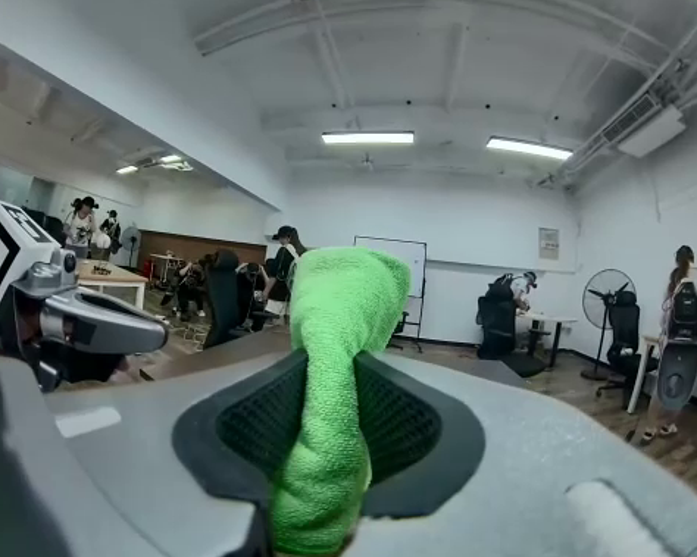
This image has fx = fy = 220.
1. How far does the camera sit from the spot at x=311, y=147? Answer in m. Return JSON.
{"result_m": 3.40}
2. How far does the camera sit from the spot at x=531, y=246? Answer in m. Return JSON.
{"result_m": 3.17}
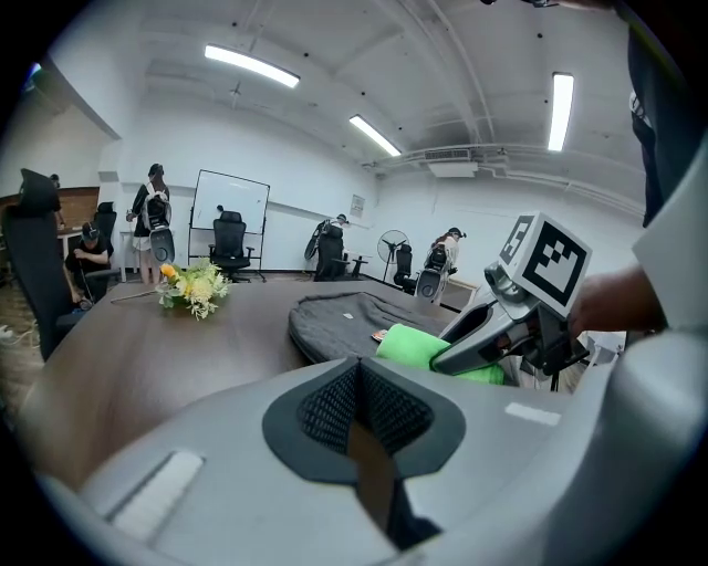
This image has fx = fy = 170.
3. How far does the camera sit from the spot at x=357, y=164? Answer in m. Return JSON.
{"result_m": 3.68}
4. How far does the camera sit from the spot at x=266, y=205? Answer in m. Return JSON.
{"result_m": 2.49}
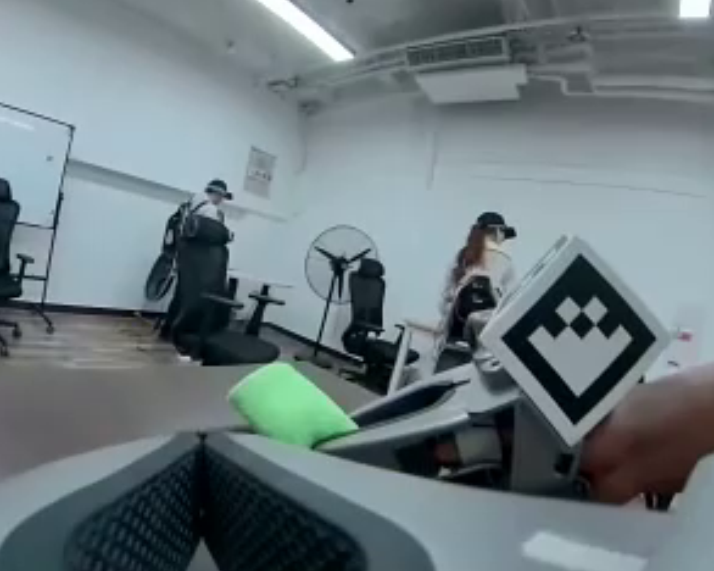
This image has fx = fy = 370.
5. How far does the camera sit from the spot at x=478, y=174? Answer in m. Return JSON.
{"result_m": 3.58}
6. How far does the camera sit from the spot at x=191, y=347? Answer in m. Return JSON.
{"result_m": 1.76}
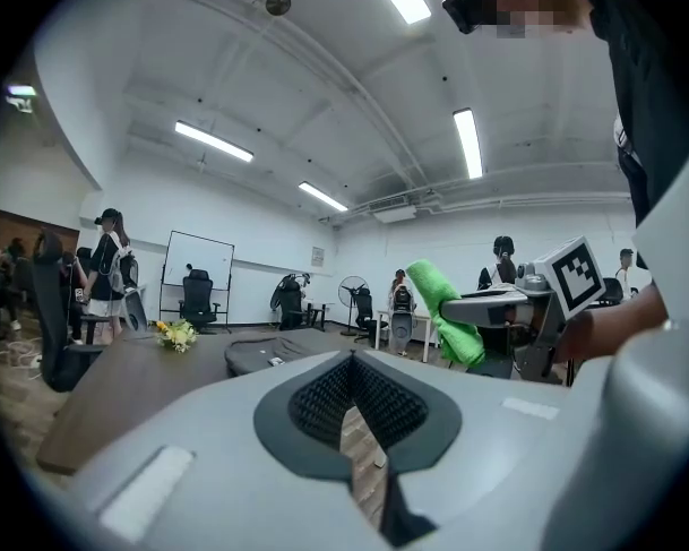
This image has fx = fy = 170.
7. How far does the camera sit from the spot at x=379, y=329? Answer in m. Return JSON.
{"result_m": 2.89}
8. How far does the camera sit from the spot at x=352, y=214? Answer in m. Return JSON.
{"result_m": 3.95}
